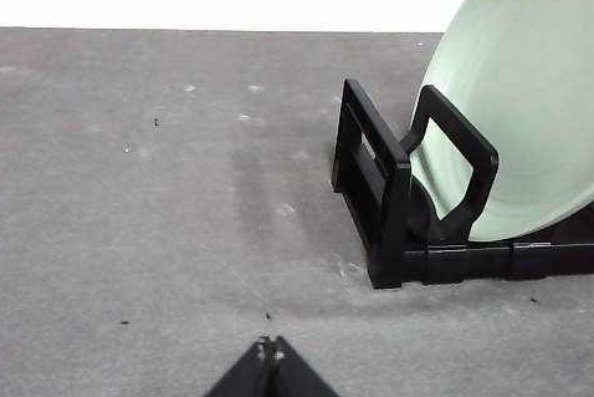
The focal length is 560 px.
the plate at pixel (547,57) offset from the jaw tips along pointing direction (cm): 24.1
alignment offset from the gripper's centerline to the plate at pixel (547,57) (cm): right by 16.5 and up by 5.6
